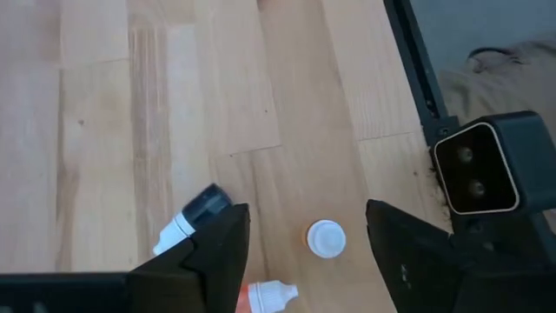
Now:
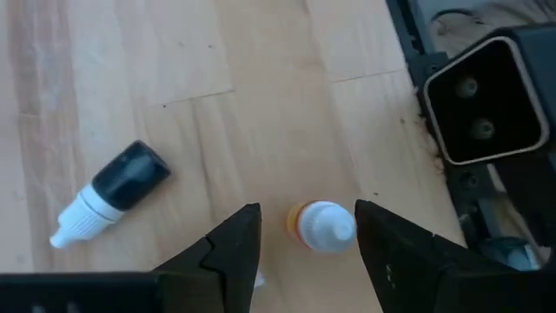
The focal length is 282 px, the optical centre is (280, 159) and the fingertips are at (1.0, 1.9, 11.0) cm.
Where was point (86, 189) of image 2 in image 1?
[178, 215]
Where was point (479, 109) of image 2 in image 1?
[474, 173]
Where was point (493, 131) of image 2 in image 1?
[484, 192]
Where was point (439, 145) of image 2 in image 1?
[445, 196]
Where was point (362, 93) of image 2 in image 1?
[383, 150]
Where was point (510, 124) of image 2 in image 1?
[495, 189]
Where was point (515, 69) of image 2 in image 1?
[497, 149]
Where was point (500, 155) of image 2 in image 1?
[489, 211]
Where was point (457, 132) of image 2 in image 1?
[458, 188]
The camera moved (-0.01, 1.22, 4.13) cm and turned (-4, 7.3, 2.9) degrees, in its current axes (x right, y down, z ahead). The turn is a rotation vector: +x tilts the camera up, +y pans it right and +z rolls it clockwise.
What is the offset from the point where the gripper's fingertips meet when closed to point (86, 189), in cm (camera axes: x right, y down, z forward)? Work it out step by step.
Same point in image 1: (178, 215)
Lens distortion: small
Without the rotation = (178, 215) rotated by (4, -7.3, -2.9) degrees = (139, 204)
Disparity in x = 139 − 86 = 53 px
Pixels from centre = 139 − 280 = -141 px
Depth = (focal length × move right − pixels from centre × move ahead) ÷ disparity = (282 × (-0.01) − (-141) × 4.13) ÷ 53 = (-2.82 − (-582.33)) ÷ 53 = 579.51 ÷ 53 = 10.9 cm
Right of the camera = (x − centre x) × depth ÷ focal length = (86 − 280) × 10.9 ÷ 282 = -7.5 cm
Down from the camera = (y − centre y) × depth ÷ focal length = (189 − 159) × 10.9 ÷ 282 = 1.2 cm
Offset = (right, down, depth) − fingertips = (-7.5, 1.2, 10.9) − (1.0, 1.9, 11.0) = (-8.5, -0.7, -0.1) cm
Between the fingers? no
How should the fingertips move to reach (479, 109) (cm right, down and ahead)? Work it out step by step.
Same point in image 1: (474, 173)
Lens distortion: small
Without the rotation = (474, 173) rotated by (4, -7.3, -2.9) degrees = (425, 145)
Disparity in x = 425 − 479 = -54 px
Pixels from centre = 425 − 280 = 145 px
Depth = (focal length × move right − pixels from centre × move ahead) ÷ disparity = (282 × (-0.01) − 145 × 4.13) ÷ (-54) = (-2.82 − 598.85) ÷ (-54) = -601.67 ÷ (-54) = 11.1 cm
Right of the camera ≈ 8.0 cm
Down from the camera ≈ -2.0 cm
Offset = (right, down, depth) − fingertips = (8.0, -2.0, 11.1) − (1.0, 1.9, 11.0) = (7.0, -3.9, 0.1) cm
Between the fingers? no
